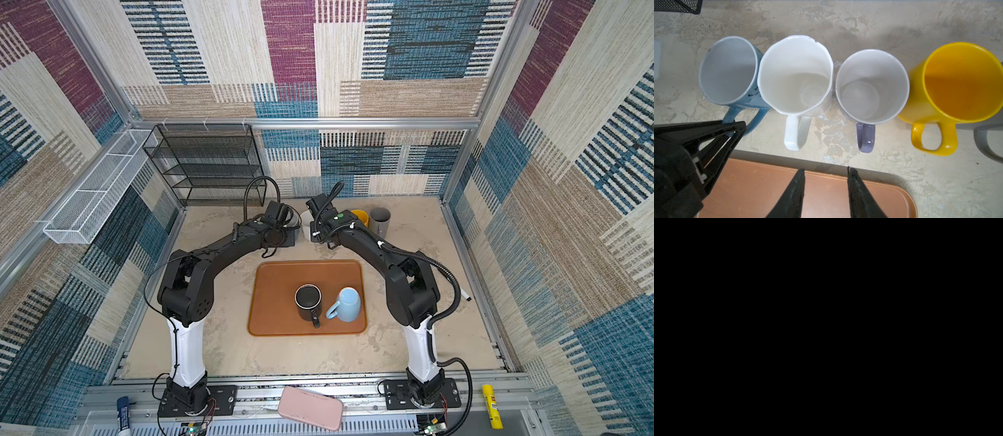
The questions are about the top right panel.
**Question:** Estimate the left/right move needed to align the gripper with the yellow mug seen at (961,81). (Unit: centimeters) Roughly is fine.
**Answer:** 18 centimeters to the right

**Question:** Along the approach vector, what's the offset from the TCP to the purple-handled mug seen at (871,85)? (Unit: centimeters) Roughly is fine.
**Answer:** 16 centimeters

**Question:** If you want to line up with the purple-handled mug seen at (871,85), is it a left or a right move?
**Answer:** Right

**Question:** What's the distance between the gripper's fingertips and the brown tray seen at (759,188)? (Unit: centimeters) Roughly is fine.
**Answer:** 20 centimeters

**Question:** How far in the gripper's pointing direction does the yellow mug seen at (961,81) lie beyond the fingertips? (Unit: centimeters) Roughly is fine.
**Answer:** 9 centimeters

